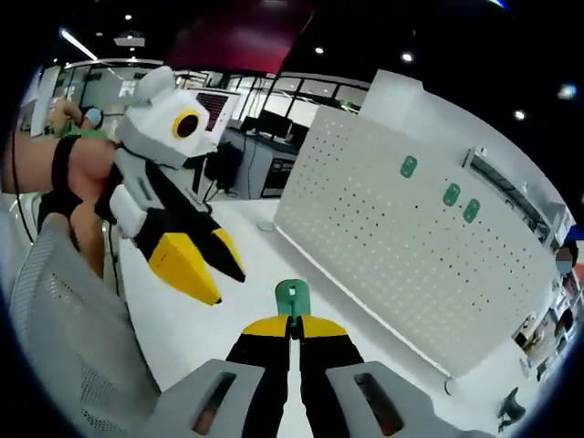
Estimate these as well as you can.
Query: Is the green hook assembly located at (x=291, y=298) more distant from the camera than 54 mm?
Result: yes
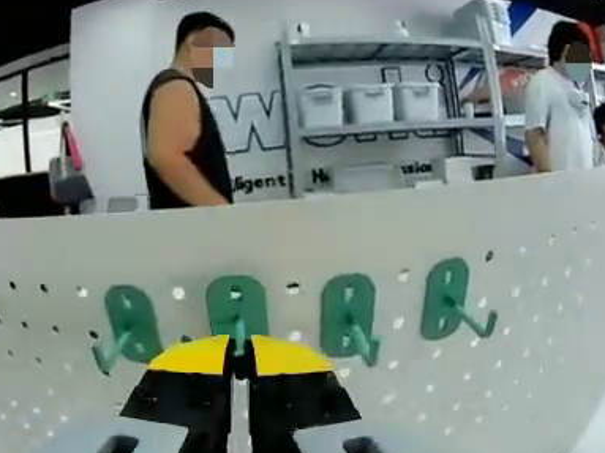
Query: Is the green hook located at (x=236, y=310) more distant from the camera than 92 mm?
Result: yes
